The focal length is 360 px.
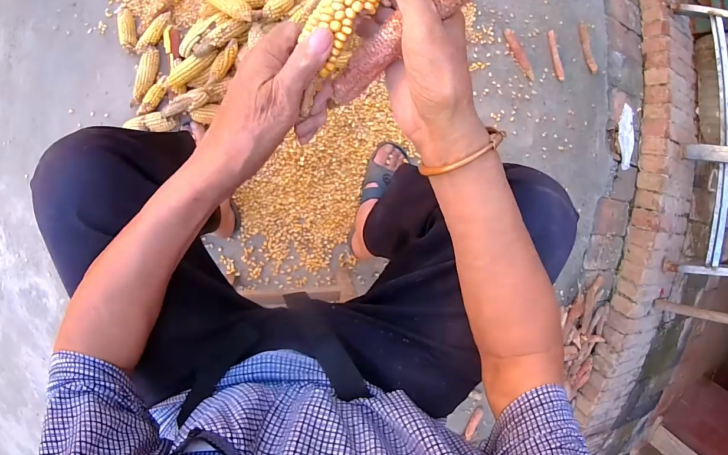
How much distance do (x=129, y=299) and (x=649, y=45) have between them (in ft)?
4.48

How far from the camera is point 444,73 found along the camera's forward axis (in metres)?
0.20

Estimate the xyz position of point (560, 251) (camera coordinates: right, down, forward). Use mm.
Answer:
(192, 26, 319)

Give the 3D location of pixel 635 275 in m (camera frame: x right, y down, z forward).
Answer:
(0.862, 0.167, 0.909)

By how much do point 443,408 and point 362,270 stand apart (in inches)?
16.46

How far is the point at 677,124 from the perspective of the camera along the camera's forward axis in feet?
2.54

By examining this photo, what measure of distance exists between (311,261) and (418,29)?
0.64 meters

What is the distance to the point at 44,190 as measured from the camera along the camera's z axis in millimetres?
213

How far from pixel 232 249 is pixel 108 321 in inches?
20.89

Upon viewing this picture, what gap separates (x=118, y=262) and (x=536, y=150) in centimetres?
88.8

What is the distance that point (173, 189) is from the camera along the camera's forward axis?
227 mm

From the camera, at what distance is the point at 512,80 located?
77.4 centimetres

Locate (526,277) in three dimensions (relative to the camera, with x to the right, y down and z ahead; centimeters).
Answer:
(13.1, 4.1, 27.0)

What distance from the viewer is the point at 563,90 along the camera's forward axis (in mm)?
791

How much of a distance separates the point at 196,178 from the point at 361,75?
0.14 meters

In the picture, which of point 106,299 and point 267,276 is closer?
point 106,299

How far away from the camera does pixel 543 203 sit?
31.2 cm

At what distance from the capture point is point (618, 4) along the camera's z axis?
2.541 ft

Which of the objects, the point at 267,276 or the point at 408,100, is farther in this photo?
the point at 267,276

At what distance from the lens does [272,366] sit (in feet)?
1.13
